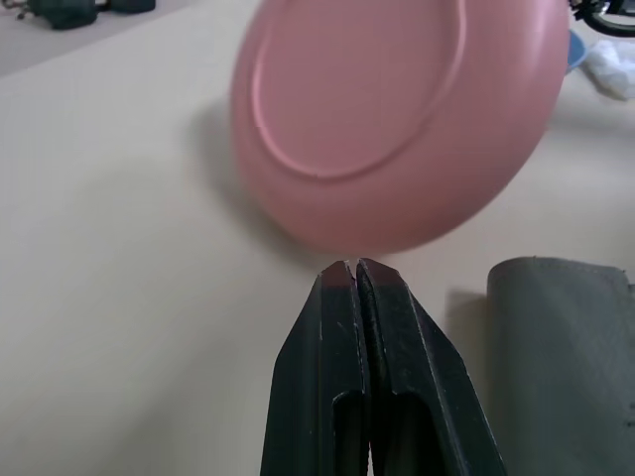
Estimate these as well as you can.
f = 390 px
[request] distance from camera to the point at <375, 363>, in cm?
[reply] 6.4
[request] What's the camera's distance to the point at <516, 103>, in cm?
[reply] 13.5
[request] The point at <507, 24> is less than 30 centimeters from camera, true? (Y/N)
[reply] Y.
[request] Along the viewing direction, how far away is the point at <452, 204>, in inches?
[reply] 6.1
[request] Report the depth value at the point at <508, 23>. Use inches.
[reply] 5.2
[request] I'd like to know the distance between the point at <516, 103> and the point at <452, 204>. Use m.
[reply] 0.042
